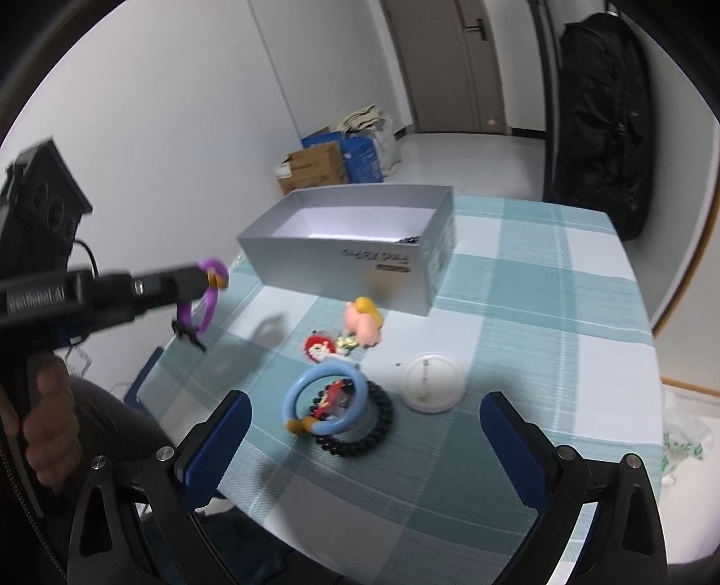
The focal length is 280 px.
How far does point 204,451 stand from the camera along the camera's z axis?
6.4 centimetres

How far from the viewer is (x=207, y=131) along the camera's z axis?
74.7cm

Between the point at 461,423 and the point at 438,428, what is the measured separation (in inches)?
0.51

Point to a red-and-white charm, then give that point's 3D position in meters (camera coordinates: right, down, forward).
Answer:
(320, 347), at (-0.032, 0.023, 0.185)

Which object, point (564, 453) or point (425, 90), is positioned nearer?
point (564, 453)

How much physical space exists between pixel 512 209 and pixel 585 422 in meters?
0.25

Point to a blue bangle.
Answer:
(324,401)

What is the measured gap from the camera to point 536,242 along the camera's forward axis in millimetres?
224

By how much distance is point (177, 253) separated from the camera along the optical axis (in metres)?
0.81

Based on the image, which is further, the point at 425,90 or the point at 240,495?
the point at 425,90

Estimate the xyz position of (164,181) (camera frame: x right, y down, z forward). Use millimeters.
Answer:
(-690, -446, 680)

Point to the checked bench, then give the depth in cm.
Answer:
(531, 324), 16.9 cm

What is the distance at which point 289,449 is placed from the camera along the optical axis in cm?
15.1

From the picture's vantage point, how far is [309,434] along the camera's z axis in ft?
0.51

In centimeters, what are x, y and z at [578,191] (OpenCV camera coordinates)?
(36.0, -20.7, 33.7)

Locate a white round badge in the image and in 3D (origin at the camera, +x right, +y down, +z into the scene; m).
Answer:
(432, 376), at (0.040, 0.039, 0.163)

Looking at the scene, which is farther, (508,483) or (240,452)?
(240,452)

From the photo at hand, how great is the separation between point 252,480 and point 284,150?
1.33 m

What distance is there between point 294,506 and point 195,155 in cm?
109.0

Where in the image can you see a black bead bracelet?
[360, 428]

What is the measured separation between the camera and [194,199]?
2.650 feet

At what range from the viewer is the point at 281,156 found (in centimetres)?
110.0
